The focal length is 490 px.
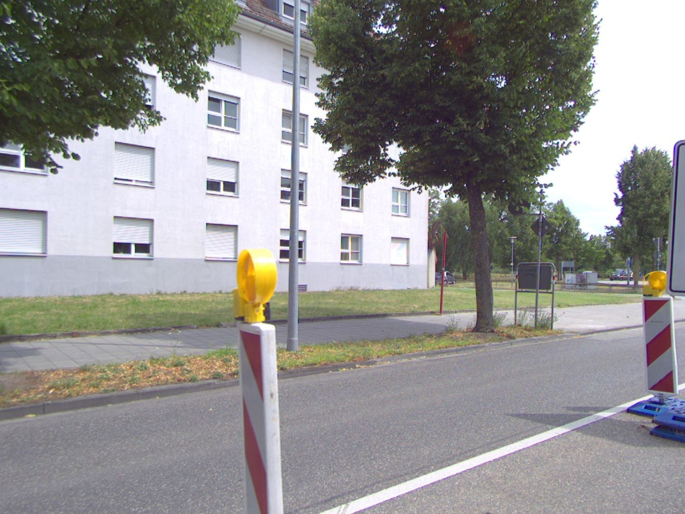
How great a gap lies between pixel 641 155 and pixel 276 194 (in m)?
34.8

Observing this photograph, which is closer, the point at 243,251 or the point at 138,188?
the point at 138,188

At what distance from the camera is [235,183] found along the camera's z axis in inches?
845

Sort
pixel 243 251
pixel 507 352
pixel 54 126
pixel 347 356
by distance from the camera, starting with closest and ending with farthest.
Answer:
pixel 54 126
pixel 347 356
pixel 507 352
pixel 243 251

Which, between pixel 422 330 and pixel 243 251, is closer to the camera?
pixel 422 330

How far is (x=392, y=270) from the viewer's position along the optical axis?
28.1 m

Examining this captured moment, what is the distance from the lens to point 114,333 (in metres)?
9.32

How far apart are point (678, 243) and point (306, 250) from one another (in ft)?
63.3

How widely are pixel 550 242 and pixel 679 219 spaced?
7156 centimetres

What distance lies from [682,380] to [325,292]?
14.2m

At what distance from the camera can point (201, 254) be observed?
66.8ft

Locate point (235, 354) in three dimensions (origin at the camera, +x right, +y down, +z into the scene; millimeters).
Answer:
(-1708, 1481, 7690)

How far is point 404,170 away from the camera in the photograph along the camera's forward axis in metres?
12.2

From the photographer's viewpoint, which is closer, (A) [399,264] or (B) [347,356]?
(B) [347,356]

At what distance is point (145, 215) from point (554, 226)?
6571cm

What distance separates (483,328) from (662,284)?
6.02 m

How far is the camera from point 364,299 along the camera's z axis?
1787 cm

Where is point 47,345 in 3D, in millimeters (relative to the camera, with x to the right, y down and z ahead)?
(-5008, 1438, 8038)

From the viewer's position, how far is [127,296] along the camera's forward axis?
15.9 m

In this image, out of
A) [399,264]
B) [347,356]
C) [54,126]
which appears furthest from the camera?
[399,264]

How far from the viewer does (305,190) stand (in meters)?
24.0

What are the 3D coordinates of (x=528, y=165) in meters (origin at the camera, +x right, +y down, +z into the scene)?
(4.19, -1.97, 11.40)

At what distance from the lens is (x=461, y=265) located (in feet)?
213
